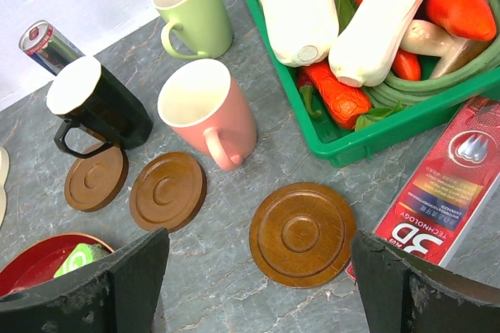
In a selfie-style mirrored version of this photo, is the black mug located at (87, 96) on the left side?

No

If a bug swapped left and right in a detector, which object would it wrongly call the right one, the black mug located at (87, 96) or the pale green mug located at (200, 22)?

The black mug

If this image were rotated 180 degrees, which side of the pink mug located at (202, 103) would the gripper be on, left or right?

Left

